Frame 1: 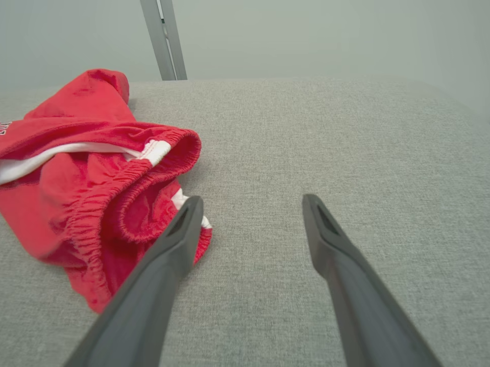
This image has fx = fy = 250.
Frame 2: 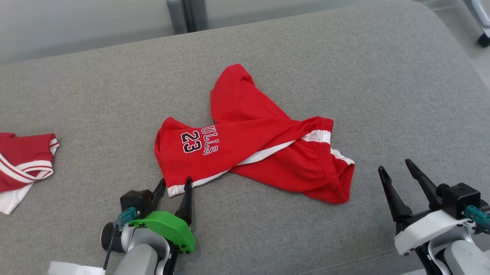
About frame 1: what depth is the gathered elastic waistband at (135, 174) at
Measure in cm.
16.2 cm
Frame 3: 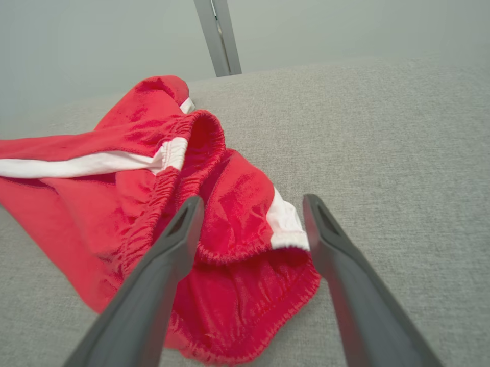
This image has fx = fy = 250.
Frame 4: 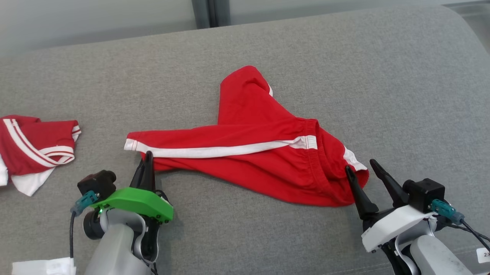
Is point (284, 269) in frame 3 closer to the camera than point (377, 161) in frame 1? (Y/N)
Y
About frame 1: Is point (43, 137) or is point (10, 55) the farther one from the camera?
Point (10, 55)
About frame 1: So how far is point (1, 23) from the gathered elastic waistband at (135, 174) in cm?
85.5 cm
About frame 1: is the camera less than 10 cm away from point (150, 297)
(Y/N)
Y
